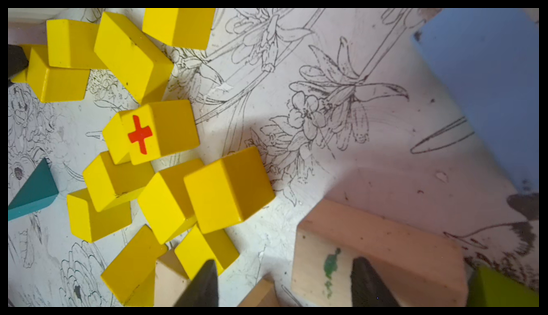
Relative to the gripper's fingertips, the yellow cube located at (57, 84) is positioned 178 mm to the left, 14 mm up and 139 mm forward.
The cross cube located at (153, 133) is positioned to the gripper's left.
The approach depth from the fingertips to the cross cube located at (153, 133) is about 69 mm.
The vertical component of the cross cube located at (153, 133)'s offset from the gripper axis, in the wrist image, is 13 mm up.
